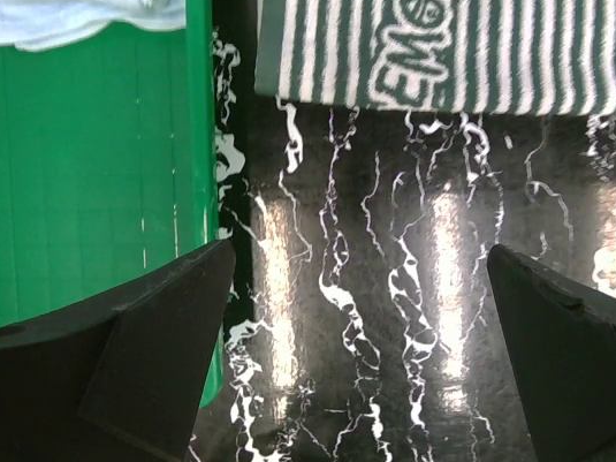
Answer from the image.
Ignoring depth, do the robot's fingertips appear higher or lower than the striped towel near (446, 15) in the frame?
lower
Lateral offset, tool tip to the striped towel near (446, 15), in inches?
right 2.4
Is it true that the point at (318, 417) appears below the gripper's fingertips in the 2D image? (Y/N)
Y
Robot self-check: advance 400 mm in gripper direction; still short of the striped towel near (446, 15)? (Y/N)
N
